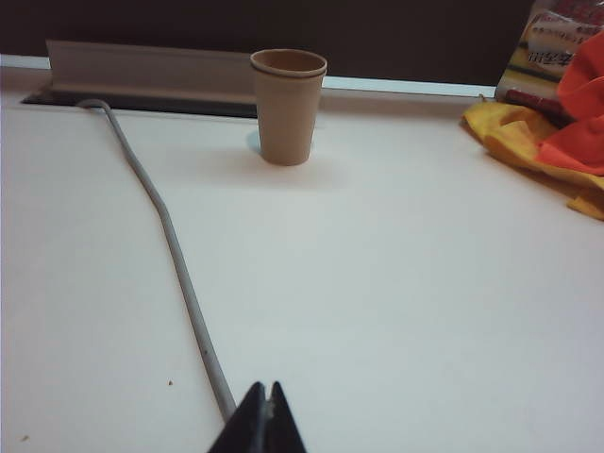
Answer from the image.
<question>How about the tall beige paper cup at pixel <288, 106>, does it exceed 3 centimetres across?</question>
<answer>Yep.</answer>
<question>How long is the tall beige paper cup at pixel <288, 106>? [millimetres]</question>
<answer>118 millimetres.</answer>
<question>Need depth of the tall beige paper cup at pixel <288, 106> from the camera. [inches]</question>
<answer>16.3 inches.</answer>
